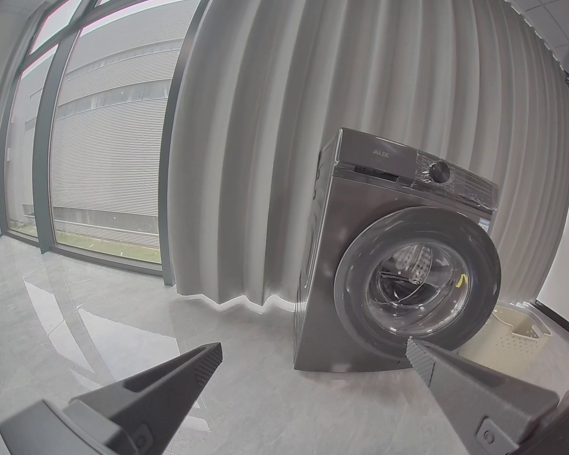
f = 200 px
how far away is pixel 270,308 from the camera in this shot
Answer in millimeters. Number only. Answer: 1022
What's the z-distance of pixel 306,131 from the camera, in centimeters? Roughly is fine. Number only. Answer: 83
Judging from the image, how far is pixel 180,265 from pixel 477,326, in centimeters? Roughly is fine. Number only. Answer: 127
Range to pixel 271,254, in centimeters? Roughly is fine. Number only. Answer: 95
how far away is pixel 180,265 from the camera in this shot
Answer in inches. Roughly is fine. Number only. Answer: 37
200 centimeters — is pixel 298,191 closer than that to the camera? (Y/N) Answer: Y
